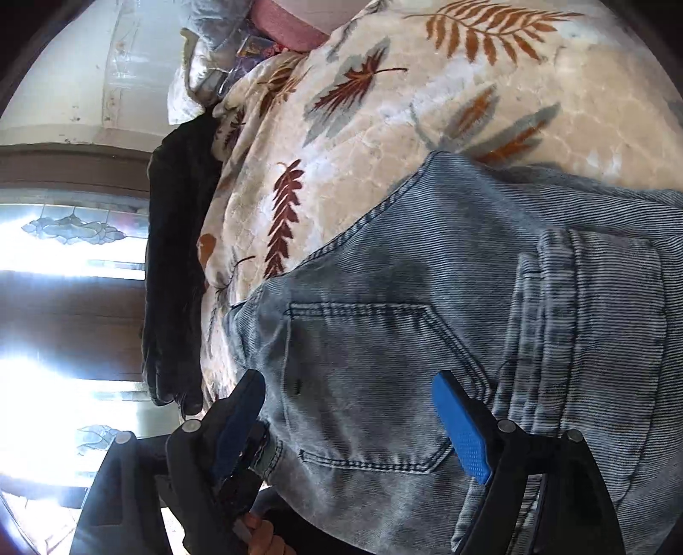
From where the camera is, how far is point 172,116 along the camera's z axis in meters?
0.473

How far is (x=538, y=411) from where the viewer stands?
8.5 centimetres

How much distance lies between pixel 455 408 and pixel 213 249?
440mm

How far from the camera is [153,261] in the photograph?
1.341 ft

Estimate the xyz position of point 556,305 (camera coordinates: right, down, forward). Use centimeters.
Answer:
(8.4, 0.2, 8.0)

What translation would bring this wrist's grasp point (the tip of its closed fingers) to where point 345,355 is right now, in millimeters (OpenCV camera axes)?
(-2, -4, 27)

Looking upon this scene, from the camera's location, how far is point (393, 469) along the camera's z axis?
131mm

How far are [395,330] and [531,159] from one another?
131mm

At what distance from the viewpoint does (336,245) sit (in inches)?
7.52

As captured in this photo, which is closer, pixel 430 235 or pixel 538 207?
pixel 538 207

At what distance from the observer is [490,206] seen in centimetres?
11.0

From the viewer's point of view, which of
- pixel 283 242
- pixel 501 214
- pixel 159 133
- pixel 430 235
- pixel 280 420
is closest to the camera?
pixel 501 214

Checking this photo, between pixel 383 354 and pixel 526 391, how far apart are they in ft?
0.264

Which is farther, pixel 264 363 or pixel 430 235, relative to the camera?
pixel 264 363

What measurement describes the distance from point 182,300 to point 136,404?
77.9 centimetres

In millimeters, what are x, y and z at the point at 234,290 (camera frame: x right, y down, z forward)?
(-156, -15, 343)

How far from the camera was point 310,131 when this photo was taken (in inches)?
10.18

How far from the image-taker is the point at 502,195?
10.4 cm

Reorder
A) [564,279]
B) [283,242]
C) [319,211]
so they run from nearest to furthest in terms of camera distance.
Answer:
[564,279] < [319,211] < [283,242]

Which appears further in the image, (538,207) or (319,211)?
(319,211)

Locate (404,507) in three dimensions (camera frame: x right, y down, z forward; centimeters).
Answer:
(3.5, 12.5, 12.1)

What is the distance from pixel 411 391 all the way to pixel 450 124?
0.574 feet

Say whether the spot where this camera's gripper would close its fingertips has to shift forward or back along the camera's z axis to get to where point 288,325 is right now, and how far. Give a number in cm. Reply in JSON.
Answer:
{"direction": "forward", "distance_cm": 5.2}

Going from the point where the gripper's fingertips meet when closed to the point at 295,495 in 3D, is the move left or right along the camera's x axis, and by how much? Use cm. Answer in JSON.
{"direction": "left", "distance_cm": 4.2}

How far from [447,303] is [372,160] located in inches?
5.27

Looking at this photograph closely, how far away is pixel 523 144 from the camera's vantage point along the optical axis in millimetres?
108

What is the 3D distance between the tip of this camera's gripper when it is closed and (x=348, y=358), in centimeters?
2.6
